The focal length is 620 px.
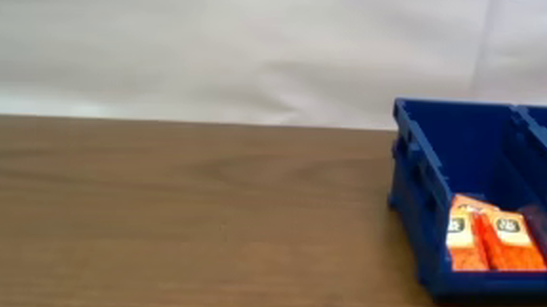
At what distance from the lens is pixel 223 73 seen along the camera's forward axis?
0.594m

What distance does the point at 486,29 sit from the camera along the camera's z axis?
0.575 meters

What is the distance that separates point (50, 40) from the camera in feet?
1.912

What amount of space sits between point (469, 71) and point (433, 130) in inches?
5.70

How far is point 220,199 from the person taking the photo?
1.587ft

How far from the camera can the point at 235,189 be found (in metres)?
0.497

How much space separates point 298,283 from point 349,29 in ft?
0.899

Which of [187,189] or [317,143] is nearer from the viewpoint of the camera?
[187,189]

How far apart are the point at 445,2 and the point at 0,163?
1.330 ft

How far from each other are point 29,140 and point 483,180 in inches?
15.39

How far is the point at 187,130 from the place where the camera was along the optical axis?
0.598 metres

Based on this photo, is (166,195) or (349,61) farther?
(349,61)

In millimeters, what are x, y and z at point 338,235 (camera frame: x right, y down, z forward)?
(48, 60, 444)

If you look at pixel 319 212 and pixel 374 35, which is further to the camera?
pixel 374 35

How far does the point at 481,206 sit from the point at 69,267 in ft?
0.922

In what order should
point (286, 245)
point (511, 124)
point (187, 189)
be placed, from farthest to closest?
point (187, 189)
point (511, 124)
point (286, 245)

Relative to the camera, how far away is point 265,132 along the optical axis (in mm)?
602

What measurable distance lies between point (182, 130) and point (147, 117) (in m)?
0.040

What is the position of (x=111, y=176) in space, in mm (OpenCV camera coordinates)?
(-128, 19, 508)

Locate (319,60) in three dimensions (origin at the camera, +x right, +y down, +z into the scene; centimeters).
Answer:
(4.4, -8.6, 58.8)

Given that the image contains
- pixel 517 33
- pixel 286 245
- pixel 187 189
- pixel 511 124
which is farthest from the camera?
pixel 517 33

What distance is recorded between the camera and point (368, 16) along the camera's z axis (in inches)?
22.45

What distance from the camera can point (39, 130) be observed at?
581mm
